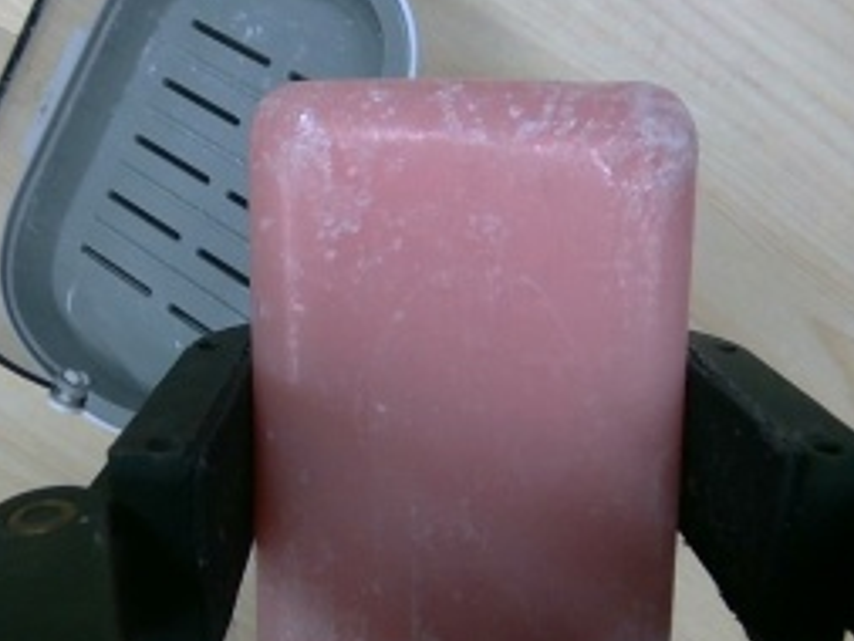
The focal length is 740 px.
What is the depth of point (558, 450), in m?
0.078
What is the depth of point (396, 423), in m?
0.078
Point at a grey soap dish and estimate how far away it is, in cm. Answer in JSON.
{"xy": [92, 247], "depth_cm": 19.6}
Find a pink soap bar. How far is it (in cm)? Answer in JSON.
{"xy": [470, 214], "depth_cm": 7.5}
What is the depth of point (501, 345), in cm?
7.6
